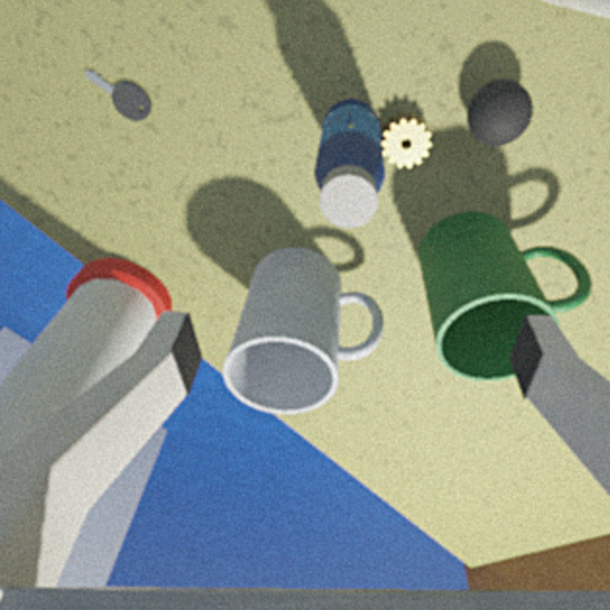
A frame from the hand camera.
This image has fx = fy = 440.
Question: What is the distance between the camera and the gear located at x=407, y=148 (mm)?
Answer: 304 mm.

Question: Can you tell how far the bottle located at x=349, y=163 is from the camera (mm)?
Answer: 227 mm.

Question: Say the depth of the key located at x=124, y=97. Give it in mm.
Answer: 318 mm.

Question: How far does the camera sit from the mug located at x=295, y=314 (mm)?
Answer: 322 mm.

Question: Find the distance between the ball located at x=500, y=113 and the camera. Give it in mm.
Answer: 256 mm.

